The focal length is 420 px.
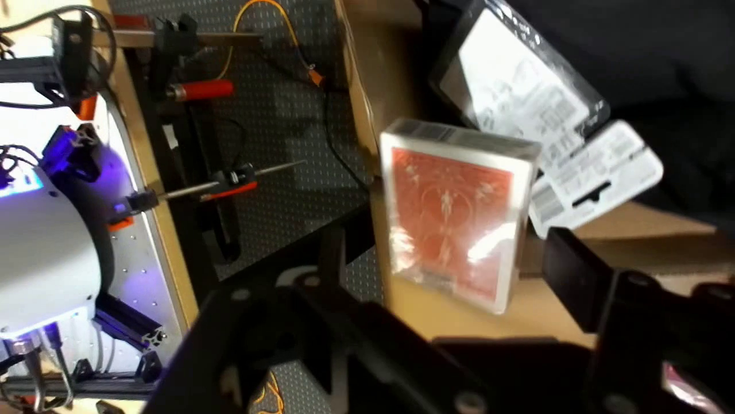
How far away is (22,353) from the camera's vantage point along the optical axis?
609 mm

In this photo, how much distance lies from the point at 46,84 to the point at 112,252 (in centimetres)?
18.8

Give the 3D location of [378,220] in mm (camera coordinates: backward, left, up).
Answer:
(-668, -14, -20)

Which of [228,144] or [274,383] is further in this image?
[274,383]

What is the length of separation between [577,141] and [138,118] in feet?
1.353

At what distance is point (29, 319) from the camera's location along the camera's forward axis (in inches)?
16.81

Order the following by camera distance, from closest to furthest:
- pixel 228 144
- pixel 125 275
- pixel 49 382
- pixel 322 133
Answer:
pixel 125 275 < pixel 49 382 < pixel 322 133 < pixel 228 144

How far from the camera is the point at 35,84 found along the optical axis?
401 mm

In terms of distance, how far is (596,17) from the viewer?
0.972 ft

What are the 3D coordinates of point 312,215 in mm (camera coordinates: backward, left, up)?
(-1317, 181, -25)

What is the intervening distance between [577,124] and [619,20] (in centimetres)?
7.4

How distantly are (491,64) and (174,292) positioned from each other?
396 mm

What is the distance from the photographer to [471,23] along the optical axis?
31.8 centimetres

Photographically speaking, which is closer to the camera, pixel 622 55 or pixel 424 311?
pixel 622 55

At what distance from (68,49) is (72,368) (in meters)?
0.505

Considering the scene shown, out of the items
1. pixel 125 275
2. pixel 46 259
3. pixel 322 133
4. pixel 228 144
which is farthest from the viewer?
pixel 228 144

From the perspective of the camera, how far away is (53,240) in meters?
0.432

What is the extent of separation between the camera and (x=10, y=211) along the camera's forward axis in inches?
16.24

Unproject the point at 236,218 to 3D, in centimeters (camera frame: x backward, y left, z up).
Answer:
(-150.9, 47.7, -3.9)

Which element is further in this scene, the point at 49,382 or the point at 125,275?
the point at 49,382

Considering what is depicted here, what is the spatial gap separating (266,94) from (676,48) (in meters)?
1.147

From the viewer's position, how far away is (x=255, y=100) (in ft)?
4.286

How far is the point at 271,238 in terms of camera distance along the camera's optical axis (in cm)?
144.0
